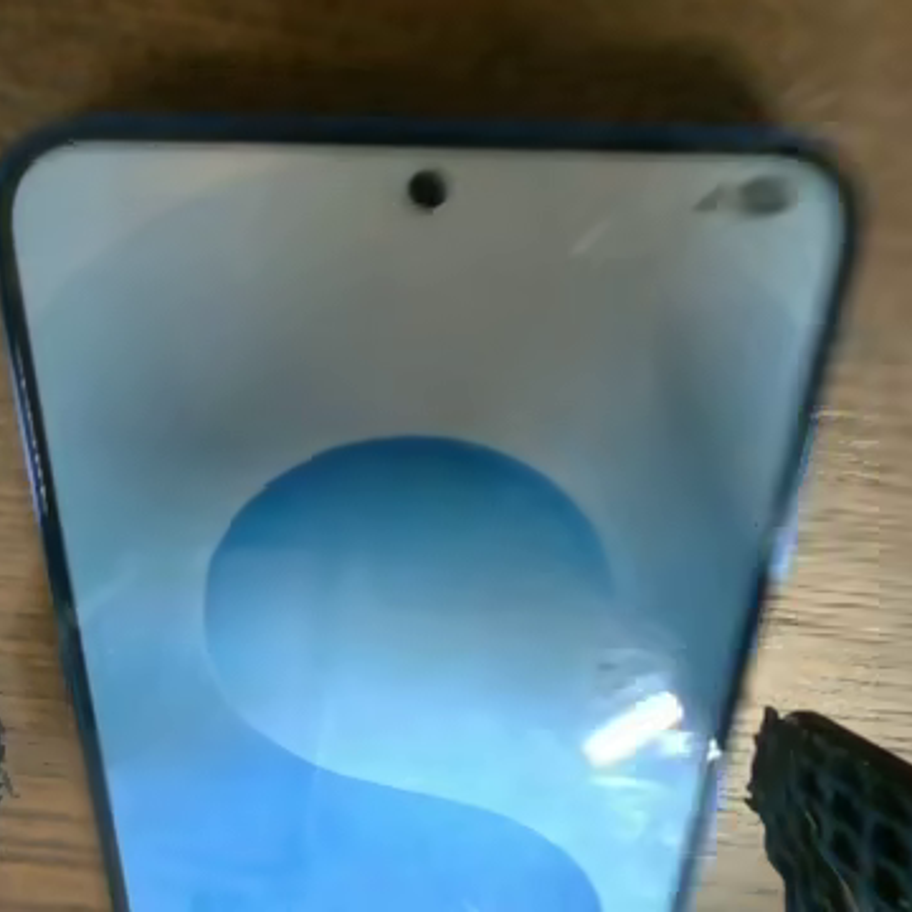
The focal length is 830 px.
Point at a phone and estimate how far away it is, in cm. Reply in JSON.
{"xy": [419, 353], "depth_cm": 8.1}
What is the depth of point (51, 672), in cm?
10.1
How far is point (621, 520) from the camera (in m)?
0.09
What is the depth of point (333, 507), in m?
0.09
